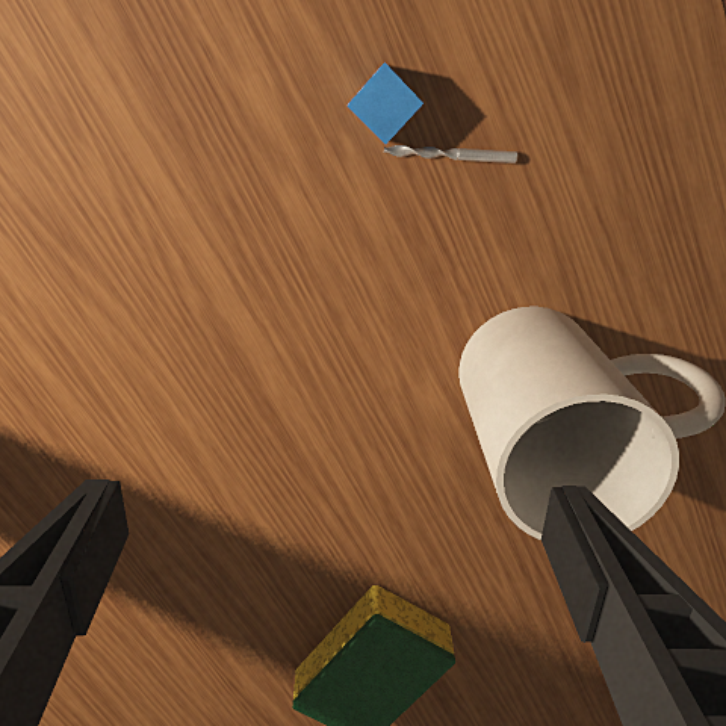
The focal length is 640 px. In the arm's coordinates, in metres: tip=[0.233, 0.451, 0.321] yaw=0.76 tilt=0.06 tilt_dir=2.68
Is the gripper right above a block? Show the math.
Block: pixel (384, 103)
Spot straight below the gripper: (348, 231)
Error right in the image ≈ 0.015 m
Error up in the image ≈ 0.063 m
Image right, in the arm's axes = (cos(yaw), sin(yaw)) = (cos(0.76), sin(0.76)) = (0.725, 0.689)
Image up, in the arm's axes = (-sin(yaw), cos(yaw)) = (-0.689, 0.725)
Move = error right * image right + error up * image up = 0.015 * (0.725, 0.689) + 0.063 * (-0.689, 0.725) = (-0.033, 0.056) m
New position = tip + move = (0.233, 0.451) + (-0.033, 0.056) = (0.200, 0.507) m
Length of the move = sqrt((-0.033)^2 + 0.056^2) = 0.065 m
Lined up (within 0.02 m)? 0.065 >= 0.02, so no
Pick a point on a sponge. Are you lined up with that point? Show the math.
Sponge: pixel (374, 663)
Spot straight below the gripper: (348, 231)
Error right in the image ≈ 0.022 m
Error up in the image ≈ -0.270 m
Image right, in the arm's axes = (cos(yaw), sin(yaw)) = (cos(0.76), sin(0.76)) = (0.725, 0.689)
Image up, in the arm's axes = (-sin(yaw), cos(yaw)) = (-0.689, 0.725)
Move = error right * image right + error up * image up = 0.022 * (0.725, 0.689) + (-0.270) * (-0.689, 0.725) = (0.202, -0.181) m
New position = tip + move = (0.233, 0.451) + (0.202, -0.181) = (0.435, 0.270) m
Length of the move = sqrt(0.202^2 + (-0.181)^2) = 0.271 m
Lined up (within 0.02 m)? 0.271 >= 0.02, so no
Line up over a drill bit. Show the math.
Drill bit: pixel (456, 153)
Spot straight below the gripper: (348, 231)
Error right in the image ≈ 0.051 m
Error up in the image ≈ 0.041 m
Image right, in the arm's axes = (cos(yaw), sin(yaw)) = (cos(0.76), sin(0.76)) = (0.725, 0.689)
Image up, in the arm's axes = (-sin(yaw), cos(yaw)) = (-0.689, 0.725)
Move = error right * image right + error up * image up = 0.051 * (0.725, 0.689) + 0.041 * (-0.689, 0.725) = (0.009, 0.065) m
New position = tip + move = (0.233, 0.451) + (0.009, 0.065) = (0.242, 0.516) m
Length of the move = sqrt(0.009^2 + 0.065^2) = 0.066 m
Lined up before moving (within 0.02 m)? 0.066 >= 0.02, so no
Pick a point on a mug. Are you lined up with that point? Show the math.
Mug: pixel (575, 439)
Spot straight below the gripper: (348, 231)
Error right in the image ≈ 0.124 m
Error up in the image ≈ -0.101 m
Image right, in the arm's axes = (cos(yaw), sin(yaw)) = (cos(0.76), sin(0.76)) = (0.725, 0.689)
Image up, in the arm's axes = (-sin(yaw), cos(yaw)) = (-0.689, 0.725)
Move = error right * image right + error up * image up = 0.124 * (0.725, 0.689) + (-0.101) * (-0.689, 0.725) = (0.159, 0.012) m
New position = tip + move = (0.233, 0.451) + (0.159, 0.012) = (0.392, 0.463) m
Length of the move = sqrt(0.159^2 + 0.012^2) = 0.159 m
Lined up (within 0.02 m)? 0.159 >= 0.02, so no
